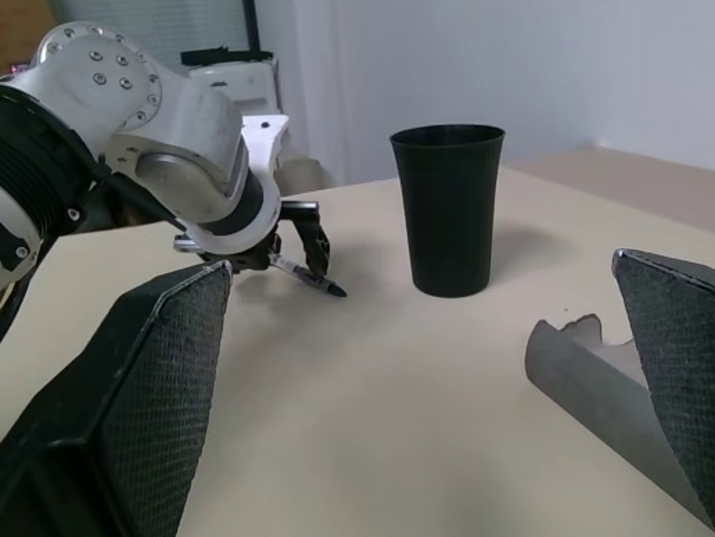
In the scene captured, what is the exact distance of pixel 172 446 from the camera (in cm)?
7.4

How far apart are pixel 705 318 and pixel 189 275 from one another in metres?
0.075

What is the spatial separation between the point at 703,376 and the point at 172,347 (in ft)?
0.237

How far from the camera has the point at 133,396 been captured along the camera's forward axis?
64 mm

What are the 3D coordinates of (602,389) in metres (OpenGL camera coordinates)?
(0.114, -0.056, -0.253)

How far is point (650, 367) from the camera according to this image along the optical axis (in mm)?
89

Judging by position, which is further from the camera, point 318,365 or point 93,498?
point 318,365

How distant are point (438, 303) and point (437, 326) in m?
0.032

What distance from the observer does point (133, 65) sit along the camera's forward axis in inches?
10.32

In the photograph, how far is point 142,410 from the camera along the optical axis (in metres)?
0.066

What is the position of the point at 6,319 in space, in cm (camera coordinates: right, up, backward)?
(-16.9, -2.5, -26.6)

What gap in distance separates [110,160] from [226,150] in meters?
0.058

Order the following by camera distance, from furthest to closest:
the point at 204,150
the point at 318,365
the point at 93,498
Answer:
the point at 318,365 → the point at 204,150 → the point at 93,498

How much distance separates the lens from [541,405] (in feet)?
0.935

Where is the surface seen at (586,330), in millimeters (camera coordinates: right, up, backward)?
(130, -35, -307)

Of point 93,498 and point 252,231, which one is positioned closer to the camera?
point 93,498

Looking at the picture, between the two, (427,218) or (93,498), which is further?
(427,218)

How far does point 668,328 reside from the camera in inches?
3.24

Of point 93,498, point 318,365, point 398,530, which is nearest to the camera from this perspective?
point 93,498

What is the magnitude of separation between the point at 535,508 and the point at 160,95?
10.09 inches

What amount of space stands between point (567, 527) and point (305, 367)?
17.3 centimetres

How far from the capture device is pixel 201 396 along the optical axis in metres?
0.085

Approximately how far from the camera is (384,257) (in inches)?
18.75
